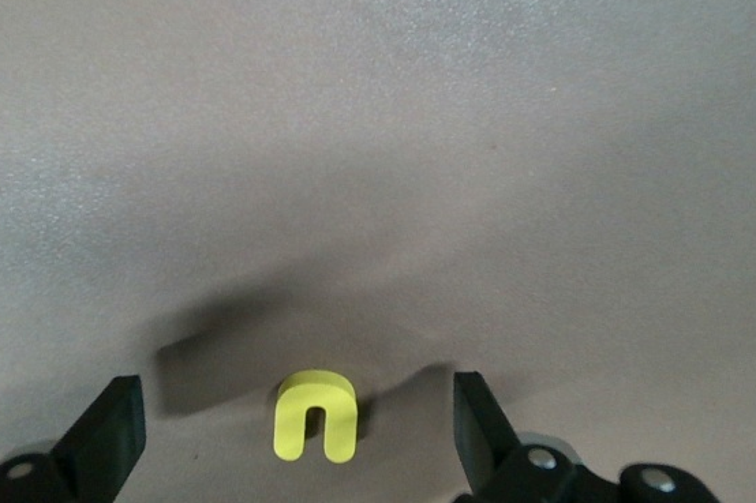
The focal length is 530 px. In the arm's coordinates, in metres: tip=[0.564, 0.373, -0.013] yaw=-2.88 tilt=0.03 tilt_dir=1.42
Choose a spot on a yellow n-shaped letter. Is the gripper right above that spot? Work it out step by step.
Yellow n-shaped letter: pixel (317, 390)
Going straight down, the gripper lands at: (299, 380)
Error right in the picture ~ 0.006 m
Error up in the picture ~ 0.006 m
Picture right, in the arm's axes = (cos(yaw), sin(yaw)) = (cos(-2.88), sin(-2.88)) = (-0.966, -0.259)
Picture up, in the arm's axes = (-sin(yaw), cos(yaw)) = (0.259, -0.966)
Move = error right * picture right + error up * picture up = 0.006 * (-0.966, -0.259) + 0.006 * (0.259, -0.966) = (-0.004, -0.007) m
Goal = tip + move = (0.564, 0.373) + (-0.004, -0.007) = (0.560, 0.366) m
Length of the move = sqrt((-0.004)**2 + (-0.007)**2) = 0.008 m
Lined up (within 0.02 m)? 0.008 < 0.02, so yes
